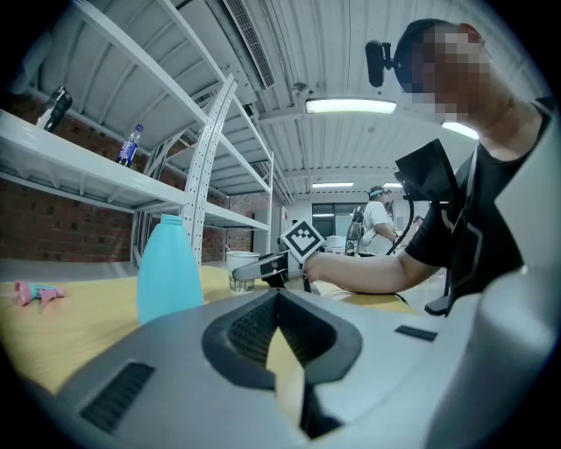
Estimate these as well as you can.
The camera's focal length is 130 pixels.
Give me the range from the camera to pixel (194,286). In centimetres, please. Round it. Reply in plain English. Relative to the camera, pixel (194,286) sits at a depth of 13 centimetres.
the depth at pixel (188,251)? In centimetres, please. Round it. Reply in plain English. Judging by eye, pixel (188,251) is 13 centimetres from the camera.
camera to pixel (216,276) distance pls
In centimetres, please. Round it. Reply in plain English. Measured from the camera, pixel (216,276) is 39 centimetres away.
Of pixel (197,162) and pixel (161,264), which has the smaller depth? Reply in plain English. Between pixel (197,162) and pixel (161,264), the one closer to the camera is pixel (161,264).
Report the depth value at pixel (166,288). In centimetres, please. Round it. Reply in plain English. The z-distance from the camera to pixel (166,288) is 11 centimetres.
